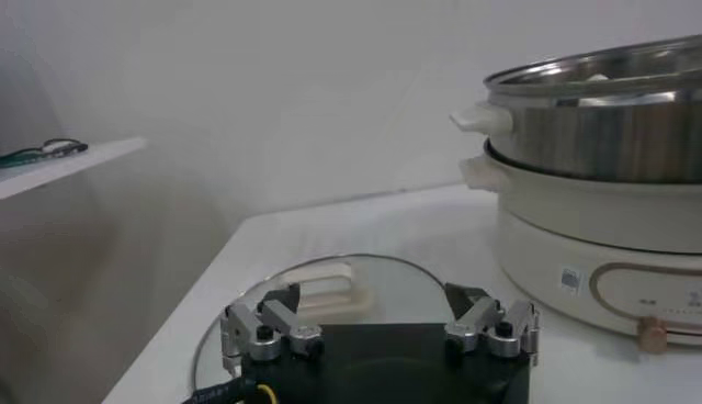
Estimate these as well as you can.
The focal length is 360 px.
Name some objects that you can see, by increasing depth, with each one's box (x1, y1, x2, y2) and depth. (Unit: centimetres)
1. stainless steel steamer pot: [452, 35, 702, 183]; 24.0 cm
2. white electric cooker: [452, 36, 702, 352]; 26.8 cm
3. glass pot lid: [191, 254, 453, 390]; 39.5 cm
4. white shelf: [0, 137, 146, 200]; 41.0 cm
5. black cable: [0, 138, 89, 168]; 55.3 cm

